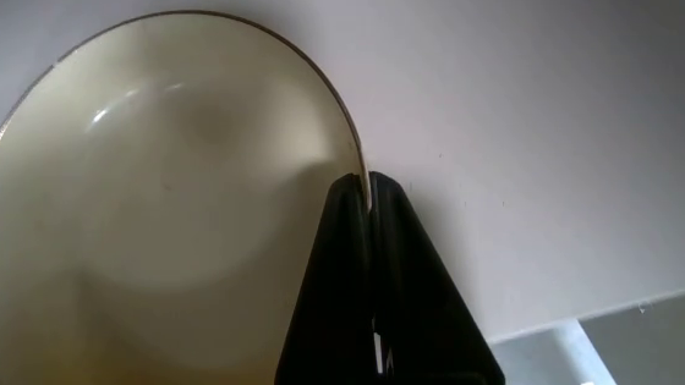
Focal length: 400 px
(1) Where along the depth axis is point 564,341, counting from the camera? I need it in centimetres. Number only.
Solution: 14.1
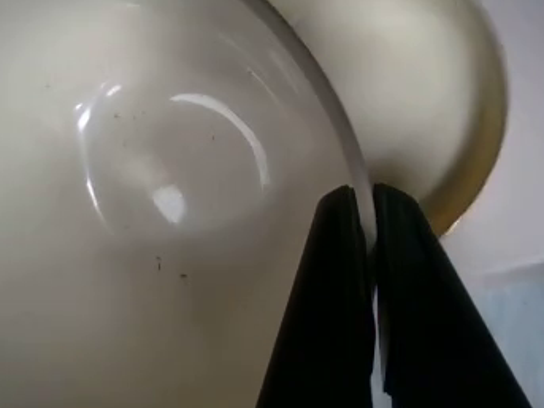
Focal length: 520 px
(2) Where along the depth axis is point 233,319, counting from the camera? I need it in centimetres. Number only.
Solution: 17.8
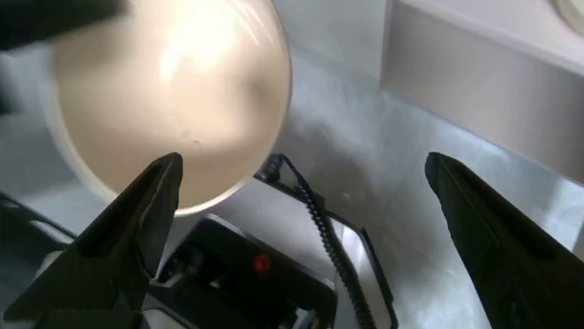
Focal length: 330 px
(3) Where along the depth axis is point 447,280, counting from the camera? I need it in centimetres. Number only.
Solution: 66.8
